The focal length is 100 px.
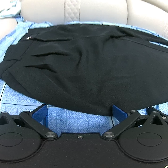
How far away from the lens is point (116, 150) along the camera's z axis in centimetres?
4.5

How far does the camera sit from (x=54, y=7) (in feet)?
1.276

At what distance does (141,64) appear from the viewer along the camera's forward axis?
0.185 meters

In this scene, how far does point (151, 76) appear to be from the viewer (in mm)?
166

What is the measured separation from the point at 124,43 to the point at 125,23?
35.1 centimetres

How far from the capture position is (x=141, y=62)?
18.8 cm

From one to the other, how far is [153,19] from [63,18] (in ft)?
1.704

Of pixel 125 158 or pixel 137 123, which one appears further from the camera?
pixel 137 123

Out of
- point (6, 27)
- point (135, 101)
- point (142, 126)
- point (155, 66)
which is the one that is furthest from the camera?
point (6, 27)

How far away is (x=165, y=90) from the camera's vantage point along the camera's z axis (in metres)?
0.148

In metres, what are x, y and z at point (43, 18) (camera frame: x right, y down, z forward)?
(-0.216, -0.356, 0.420)

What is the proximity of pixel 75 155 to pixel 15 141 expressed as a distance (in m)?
0.038

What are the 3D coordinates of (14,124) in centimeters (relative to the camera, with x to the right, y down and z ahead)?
(-5.4, 3.2, 5.9)

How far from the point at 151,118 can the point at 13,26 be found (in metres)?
0.622

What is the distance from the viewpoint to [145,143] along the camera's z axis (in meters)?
0.044

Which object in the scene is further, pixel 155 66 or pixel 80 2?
pixel 80 2

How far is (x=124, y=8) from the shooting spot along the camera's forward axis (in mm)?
389

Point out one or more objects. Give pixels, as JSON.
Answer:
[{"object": "waistband", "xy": [12, 57]}, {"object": "blue patterned sheet", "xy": [75, 122]}, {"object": "black pants", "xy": [94, 72]}]
